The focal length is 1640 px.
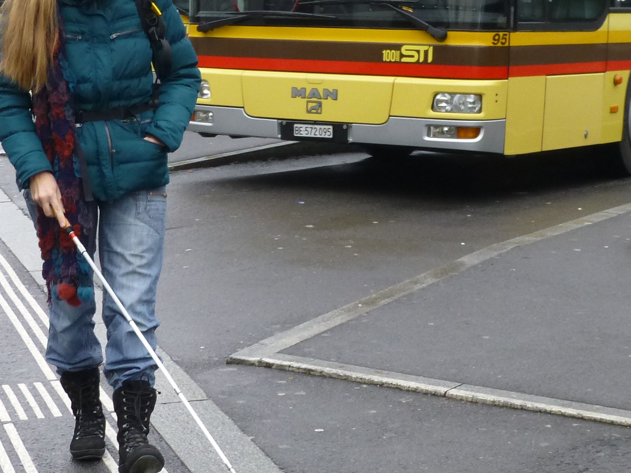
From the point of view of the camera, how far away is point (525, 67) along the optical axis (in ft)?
39.2

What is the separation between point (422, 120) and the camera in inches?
467

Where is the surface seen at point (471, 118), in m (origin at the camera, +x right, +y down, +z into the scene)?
(1.10, -0.83, 11.68)

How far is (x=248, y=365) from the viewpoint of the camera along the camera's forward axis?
7.01 m

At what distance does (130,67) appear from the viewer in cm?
530

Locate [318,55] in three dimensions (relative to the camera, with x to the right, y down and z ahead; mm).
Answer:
(20, -1349, 12226)

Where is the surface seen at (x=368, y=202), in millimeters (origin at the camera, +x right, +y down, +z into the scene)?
(396, -253, 12215)

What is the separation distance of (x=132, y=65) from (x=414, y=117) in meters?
6.72

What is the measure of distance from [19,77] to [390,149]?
1004 cm

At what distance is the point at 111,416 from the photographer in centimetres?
633

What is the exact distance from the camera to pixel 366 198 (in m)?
12.5

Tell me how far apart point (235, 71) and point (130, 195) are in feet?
24.0

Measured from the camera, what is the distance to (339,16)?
1213 cm

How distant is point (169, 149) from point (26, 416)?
147cm

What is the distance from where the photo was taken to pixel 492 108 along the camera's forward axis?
1170cm

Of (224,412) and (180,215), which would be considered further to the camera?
(180,215)

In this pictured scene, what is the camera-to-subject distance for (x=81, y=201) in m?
5.38

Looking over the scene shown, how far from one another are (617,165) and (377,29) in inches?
145

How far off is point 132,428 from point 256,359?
1.61 metres
